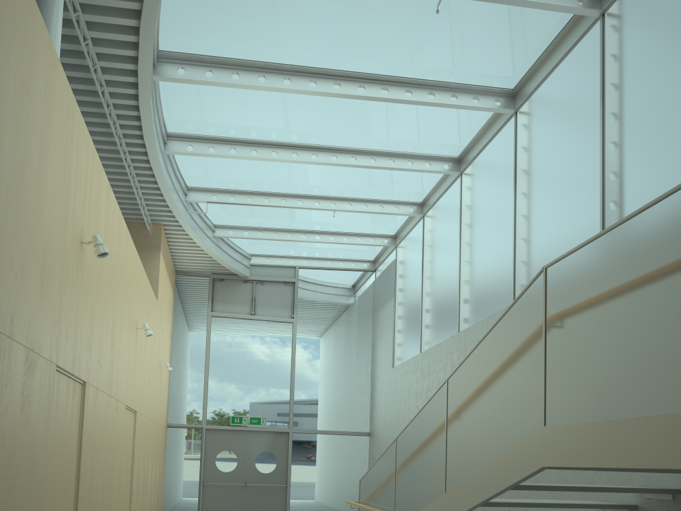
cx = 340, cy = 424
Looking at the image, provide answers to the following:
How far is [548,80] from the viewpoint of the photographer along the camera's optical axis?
654 centimetres

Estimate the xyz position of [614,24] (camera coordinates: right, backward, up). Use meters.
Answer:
(2.64, -5.45, 3.86)

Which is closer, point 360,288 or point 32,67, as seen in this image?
point 32,67

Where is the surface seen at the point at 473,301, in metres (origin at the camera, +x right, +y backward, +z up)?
(1.95, -8.28, 1.80)

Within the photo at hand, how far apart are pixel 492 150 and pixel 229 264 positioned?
250 inches

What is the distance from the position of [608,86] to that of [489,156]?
2.62m

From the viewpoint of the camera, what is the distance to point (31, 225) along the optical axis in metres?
3.52

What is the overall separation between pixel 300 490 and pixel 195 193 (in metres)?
6.73

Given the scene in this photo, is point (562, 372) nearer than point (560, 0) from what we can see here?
Yes

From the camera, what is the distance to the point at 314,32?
19.9ft

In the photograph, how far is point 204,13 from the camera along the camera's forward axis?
5740mm

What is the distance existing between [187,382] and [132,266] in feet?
19.1

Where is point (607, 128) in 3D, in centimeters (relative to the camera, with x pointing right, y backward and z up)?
(259, -547, 286)

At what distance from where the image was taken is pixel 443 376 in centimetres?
921

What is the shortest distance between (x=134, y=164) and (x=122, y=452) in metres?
4.03

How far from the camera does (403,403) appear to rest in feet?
36.8

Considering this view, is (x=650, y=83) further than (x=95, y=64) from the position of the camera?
No

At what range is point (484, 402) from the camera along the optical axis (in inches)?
169

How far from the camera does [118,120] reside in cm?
677

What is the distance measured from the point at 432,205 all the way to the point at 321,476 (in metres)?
6.44

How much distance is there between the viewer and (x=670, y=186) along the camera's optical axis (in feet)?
15.3

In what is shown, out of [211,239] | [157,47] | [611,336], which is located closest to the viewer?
[611,336]

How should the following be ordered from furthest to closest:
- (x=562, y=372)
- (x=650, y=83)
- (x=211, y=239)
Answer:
(x=211, y=239)
(x=650, y=83)
(x=562, y=372)
